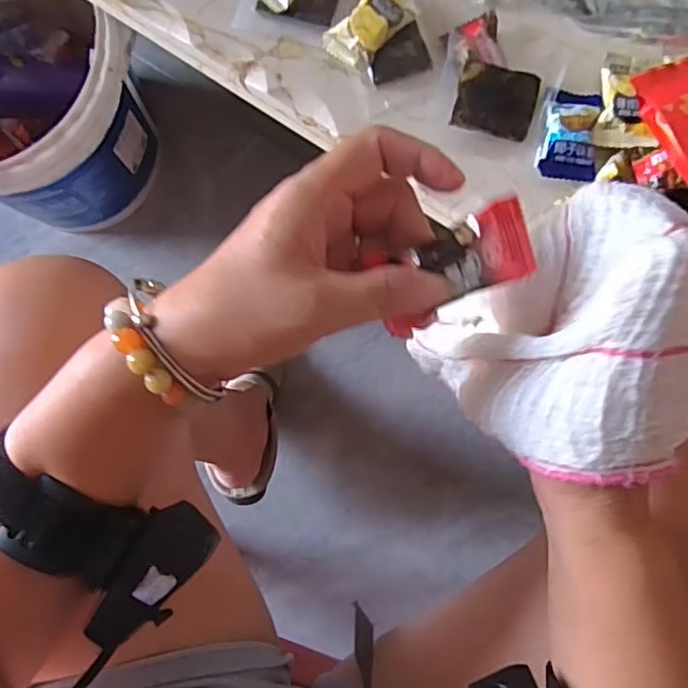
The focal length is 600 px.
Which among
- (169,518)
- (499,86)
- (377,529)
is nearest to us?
(169,518)

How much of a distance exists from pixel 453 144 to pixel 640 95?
3.63 inches

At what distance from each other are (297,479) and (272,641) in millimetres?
351

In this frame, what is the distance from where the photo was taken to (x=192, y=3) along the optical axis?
1.116 feet

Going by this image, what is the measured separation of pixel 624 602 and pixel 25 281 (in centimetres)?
32.5

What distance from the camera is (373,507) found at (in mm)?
785

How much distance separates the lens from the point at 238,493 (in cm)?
67.2

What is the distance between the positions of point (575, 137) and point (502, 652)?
283 mm

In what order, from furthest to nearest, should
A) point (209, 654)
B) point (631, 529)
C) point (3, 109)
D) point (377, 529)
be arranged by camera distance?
point (377, 529), point (3, 109), point (209, 654), point (631, 529)

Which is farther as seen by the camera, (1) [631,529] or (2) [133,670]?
(2) [133,670]

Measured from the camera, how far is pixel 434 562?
761mm

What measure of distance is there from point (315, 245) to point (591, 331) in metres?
0.10

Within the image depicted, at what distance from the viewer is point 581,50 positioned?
1.119 ft

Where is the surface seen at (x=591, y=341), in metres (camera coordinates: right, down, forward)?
(0.086, 0.000, 0.221)

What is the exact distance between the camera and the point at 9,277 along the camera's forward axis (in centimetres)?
31.2

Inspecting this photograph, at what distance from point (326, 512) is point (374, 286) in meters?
0.60

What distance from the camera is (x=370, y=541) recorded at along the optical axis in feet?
2.55

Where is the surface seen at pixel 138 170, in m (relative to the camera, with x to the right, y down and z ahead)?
(-0.253, -0.210, 0.727)

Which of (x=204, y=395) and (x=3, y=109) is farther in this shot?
(x=3, y=109)

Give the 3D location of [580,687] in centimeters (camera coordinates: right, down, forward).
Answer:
(10.0, 14.7, 26.0)

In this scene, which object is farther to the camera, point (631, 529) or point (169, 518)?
point (169, 518)

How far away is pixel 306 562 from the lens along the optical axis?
0.77m

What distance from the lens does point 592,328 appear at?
0.22 m
